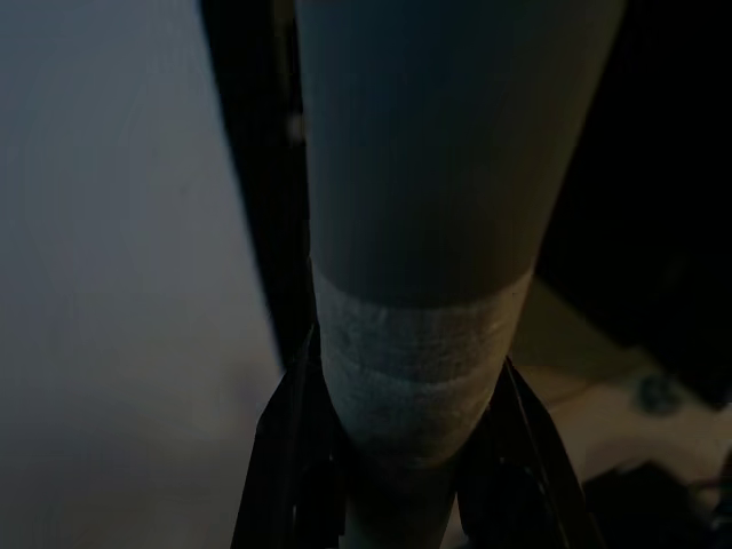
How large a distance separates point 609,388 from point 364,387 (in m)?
0.894

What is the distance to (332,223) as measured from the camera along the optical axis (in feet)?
0.178

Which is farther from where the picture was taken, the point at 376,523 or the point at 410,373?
the point at 376,523

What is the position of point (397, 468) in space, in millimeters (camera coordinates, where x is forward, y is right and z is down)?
(69, 4, 29)

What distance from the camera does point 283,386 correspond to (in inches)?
3.06

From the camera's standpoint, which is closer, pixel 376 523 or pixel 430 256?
pixel 430 256

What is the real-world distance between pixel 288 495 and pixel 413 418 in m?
0.020

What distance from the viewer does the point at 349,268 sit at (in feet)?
0.177

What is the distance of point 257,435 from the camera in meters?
0.071

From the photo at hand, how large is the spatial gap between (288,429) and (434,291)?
0.108 feet

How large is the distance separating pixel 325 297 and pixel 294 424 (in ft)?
0.073

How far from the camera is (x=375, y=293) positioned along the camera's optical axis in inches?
2.10

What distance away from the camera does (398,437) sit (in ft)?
0.209

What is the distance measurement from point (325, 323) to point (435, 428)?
0.021 meters

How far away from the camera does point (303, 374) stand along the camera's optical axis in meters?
0.077

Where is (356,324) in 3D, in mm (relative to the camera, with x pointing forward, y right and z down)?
(56, -2, 7)

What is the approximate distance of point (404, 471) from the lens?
0.226 ft

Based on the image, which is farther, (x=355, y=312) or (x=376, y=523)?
(x=376, y=523)

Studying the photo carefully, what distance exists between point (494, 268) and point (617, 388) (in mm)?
907

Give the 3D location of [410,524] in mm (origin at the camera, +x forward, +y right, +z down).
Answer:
(79, 7, 44)

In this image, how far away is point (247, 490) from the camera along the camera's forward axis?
65 millimetres
